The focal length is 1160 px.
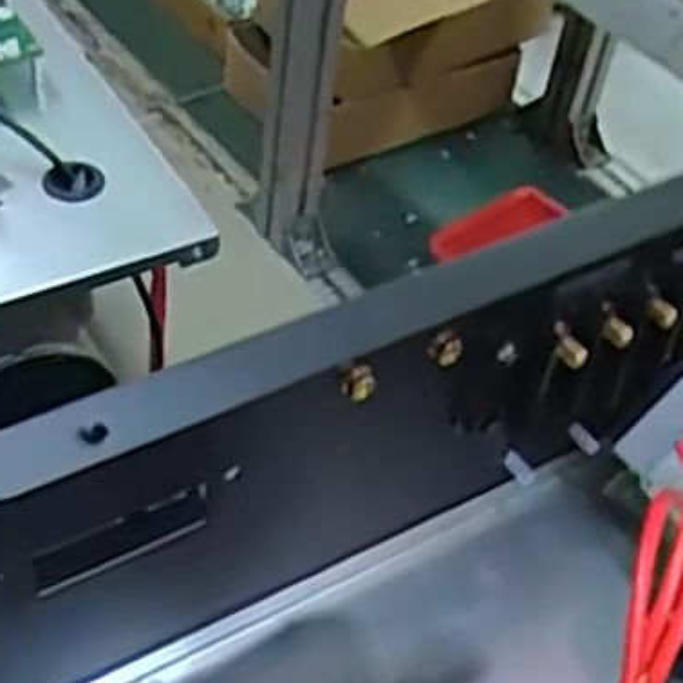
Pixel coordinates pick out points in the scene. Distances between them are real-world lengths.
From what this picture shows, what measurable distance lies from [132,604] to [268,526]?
4.9cm

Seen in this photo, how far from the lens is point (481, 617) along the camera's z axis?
1.564 ft

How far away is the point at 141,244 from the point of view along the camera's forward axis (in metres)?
0.544

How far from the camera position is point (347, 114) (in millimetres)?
1134

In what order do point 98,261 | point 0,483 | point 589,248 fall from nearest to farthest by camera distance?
point 0,483 → point 589,248 → point 98,261

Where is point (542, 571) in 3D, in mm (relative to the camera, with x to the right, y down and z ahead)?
(82, 95, 488)

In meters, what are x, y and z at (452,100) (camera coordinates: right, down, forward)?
(0.113, -0.248, 1.202)

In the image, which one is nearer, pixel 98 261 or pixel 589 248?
pixel 589 248

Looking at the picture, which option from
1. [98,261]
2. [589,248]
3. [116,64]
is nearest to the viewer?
[589,248]

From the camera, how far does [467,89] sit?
120.6 centimetres

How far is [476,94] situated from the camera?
3.995ft

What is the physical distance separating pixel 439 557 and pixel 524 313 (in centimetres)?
13.6

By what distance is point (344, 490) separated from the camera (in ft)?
1.250

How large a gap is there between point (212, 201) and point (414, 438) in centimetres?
74.7

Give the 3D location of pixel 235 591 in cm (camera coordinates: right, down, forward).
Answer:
(-3.6, 8.5, 39.5)

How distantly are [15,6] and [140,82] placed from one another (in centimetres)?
67.5

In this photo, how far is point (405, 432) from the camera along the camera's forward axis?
37.1cm

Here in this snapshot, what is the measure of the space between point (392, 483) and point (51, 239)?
9.37 inches

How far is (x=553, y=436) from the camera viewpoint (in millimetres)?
437

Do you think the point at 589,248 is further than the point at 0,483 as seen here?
Yes

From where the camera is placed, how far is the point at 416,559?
443mm

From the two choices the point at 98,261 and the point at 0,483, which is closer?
the point at 0,483

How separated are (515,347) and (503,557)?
141 millimetres
